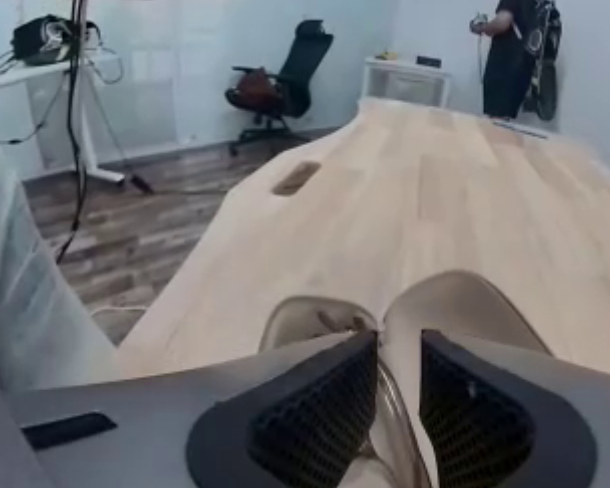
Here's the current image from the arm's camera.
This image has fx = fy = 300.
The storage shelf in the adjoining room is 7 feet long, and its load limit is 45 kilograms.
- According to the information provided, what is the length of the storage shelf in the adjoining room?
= 7 feet.
- Next: the spot at pixel (456, 45) or the point at (474, 304), which is closer to the camera?
= point at (474, 304)
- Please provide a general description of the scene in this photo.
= The photo shows an indoor room viewed across a pale tabletop, with parts of the gripper visible at the bottom edge. An office chair and a white table stand in the background on the left, and a person in dark clothing stands at the upper right. The floor has a pattern of brownish-grey planks.
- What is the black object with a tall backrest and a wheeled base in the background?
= An office chair.
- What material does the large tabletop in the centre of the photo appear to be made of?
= The tabletop appears to be made of light-coloured wood.
